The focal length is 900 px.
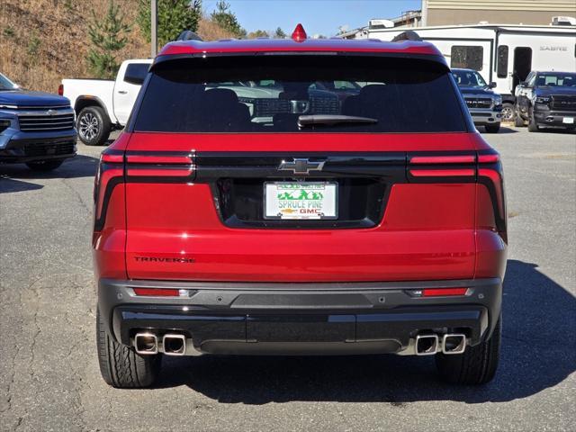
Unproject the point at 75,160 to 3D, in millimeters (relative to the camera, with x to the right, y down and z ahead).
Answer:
(-3951, -1027, 16641)

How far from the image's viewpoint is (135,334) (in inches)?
162

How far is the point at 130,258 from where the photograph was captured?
3982mm

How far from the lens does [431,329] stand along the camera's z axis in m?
4.07

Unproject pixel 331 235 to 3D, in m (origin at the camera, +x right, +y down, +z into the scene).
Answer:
(0.19, 0.09, 3.94)

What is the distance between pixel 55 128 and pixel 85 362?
9180mm

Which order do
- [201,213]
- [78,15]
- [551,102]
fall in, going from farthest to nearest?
[78,15], [551,102], [201,213]

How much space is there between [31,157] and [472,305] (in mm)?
10561

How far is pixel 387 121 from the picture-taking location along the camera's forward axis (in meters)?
4.14

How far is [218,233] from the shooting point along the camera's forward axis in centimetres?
395

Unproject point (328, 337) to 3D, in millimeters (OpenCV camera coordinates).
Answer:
(183, 540, 3998)

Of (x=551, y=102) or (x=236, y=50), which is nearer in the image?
(x=236, y=50)

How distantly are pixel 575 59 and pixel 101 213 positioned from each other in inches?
1153

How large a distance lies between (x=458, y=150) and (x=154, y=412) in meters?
1.96

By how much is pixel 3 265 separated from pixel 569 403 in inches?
199

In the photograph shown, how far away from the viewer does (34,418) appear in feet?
14.4

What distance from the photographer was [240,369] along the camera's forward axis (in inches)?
204

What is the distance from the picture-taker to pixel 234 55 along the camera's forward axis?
4289mm

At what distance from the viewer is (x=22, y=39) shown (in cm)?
3516

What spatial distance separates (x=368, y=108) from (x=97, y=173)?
4.32 ft

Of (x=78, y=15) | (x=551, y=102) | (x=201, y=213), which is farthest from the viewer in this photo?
(x=78, y=15)

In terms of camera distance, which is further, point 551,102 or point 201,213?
point 551,102
